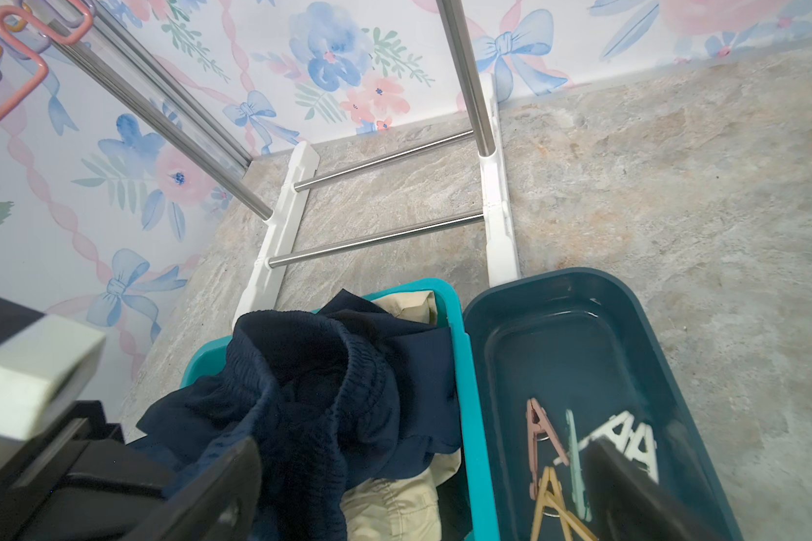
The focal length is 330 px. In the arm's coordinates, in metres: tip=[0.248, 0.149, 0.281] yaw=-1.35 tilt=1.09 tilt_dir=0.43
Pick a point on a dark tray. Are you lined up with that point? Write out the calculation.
Dark tray: pixel (564, 342)
Where the gripper would land if it went straight down: (537, 491)
Offset right in the picture: about 0.049 m
Offset up in the picture: about 0.127 m
Picture right, in the arm's axes = (cos(yaw), sin(yaw)) = (cos(-1.35), sin(-1.35)) = (0.219, -0.976)
Picture up, in the arm's axes = (-sin(yaw), cos(yaw)) = (0.976, 0.219)
Move = offset right * picture right + offset up * picture up = 0.049 * (0.219, -0.976) + 0.127 * (0.976, 0.219) = (0.135, -0.020) m
Target = tip + move = (0.248, 0.149) + (0.135, -0.020) = (0.383, 0.129) m
Length of the move = sqrt(0.135^2 + (-0.020)^2) = 0.136 m
Lined up (within 0.02 m)? 0.136 >= 0.02, so no
